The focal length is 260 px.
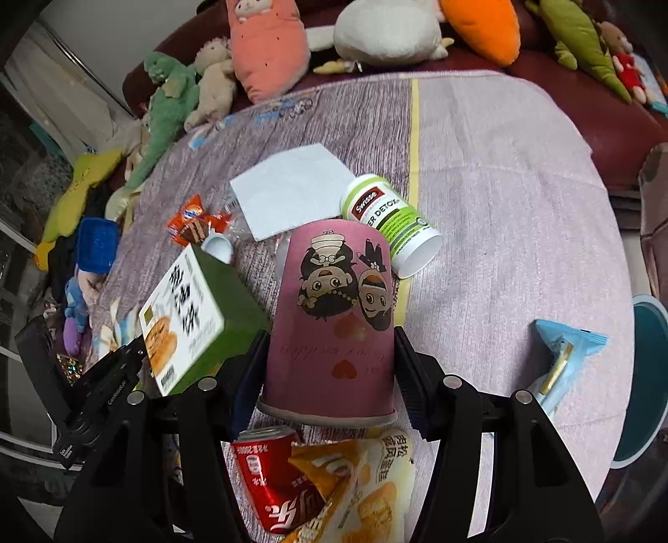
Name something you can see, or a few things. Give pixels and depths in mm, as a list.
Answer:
- desk (522,201): 196 mm
- pink cup (334,326): 93 mm

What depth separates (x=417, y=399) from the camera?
0.07 m

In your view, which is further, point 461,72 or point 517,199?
point 461,72

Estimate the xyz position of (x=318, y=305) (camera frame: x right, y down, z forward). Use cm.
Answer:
(-0.5, 1.4, 9.7)

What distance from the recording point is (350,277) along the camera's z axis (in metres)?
0.10

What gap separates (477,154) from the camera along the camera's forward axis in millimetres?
233

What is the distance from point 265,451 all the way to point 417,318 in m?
0.16

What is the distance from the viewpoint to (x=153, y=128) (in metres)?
0.65

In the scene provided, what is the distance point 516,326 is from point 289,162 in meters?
0.29

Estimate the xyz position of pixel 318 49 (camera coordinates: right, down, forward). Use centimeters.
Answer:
(-3.8, -67.6, 57.6)

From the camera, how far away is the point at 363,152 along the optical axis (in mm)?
292

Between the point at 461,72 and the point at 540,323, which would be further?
the point at 461,72

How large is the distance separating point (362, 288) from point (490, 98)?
1.225ft

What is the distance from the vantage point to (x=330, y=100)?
0.37 m

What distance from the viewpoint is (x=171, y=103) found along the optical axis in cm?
63.6

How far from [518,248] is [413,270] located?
102mm

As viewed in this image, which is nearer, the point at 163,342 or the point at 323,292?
the point at 323,292

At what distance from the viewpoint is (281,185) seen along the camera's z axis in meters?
0.26
